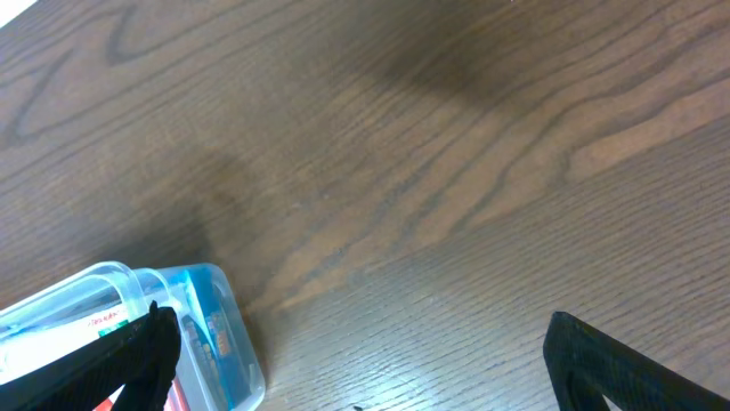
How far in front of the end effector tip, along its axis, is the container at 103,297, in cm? 10.3
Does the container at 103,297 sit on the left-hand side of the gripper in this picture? yes
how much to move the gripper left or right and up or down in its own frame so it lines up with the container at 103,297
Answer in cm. left by 15.5; down by 7.1
